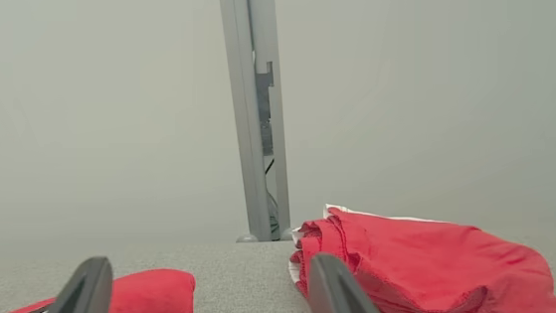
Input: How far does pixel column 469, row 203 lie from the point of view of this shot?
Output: 768mm.
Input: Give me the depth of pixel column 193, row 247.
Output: 475mm.
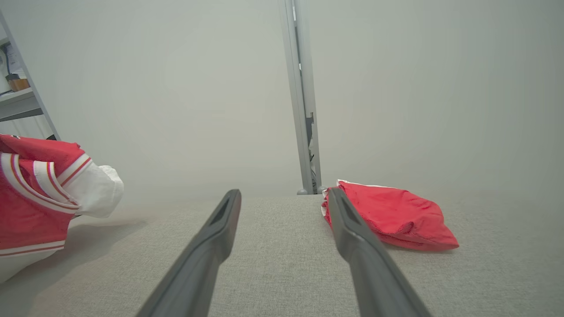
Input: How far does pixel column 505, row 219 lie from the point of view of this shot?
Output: 309mm.
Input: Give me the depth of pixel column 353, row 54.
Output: 610mm.
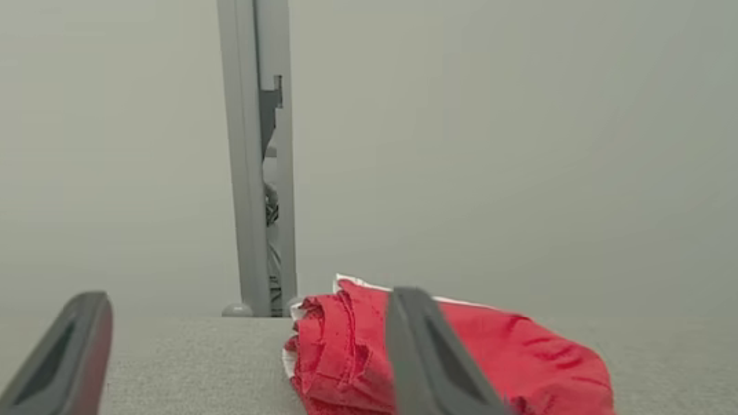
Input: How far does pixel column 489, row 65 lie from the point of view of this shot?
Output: 724mm.
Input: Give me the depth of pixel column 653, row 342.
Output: 488mm.
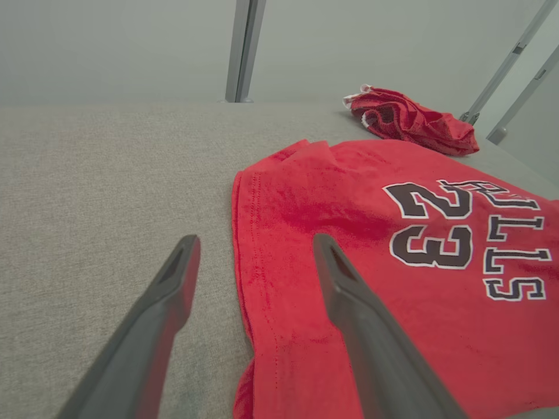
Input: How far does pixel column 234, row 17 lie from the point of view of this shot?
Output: 588mm.
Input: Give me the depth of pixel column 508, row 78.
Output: 1037mm.
